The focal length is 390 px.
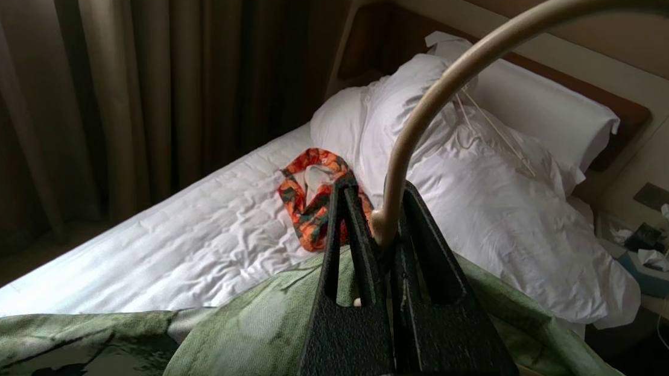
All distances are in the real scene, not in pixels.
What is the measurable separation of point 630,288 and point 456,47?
39.42 inches

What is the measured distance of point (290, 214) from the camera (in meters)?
1.171

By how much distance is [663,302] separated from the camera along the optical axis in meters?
1.346

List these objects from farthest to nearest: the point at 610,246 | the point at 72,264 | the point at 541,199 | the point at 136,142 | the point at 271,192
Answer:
the point at 136,142 → the point at 610,246 → the point at 271,192 → the point at 541,199 → the point at 72,264

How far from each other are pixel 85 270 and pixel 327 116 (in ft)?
2.917

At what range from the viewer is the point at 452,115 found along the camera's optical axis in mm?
1133

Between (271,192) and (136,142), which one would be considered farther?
(136,142)

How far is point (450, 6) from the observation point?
1.530 meters

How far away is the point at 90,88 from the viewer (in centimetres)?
167.2

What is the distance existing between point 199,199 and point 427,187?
0.651 metres

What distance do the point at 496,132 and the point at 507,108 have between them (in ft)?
0.999

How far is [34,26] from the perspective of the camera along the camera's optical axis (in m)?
1.393

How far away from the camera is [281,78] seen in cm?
219.4

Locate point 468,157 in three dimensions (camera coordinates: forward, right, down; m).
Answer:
(1.069, 0.371, -0.084)

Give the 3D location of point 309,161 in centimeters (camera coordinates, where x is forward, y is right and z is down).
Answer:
(130.9, -8.3, -8.9)

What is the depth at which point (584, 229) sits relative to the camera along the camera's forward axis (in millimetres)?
1074

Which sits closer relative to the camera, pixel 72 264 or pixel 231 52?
pixel 72 264
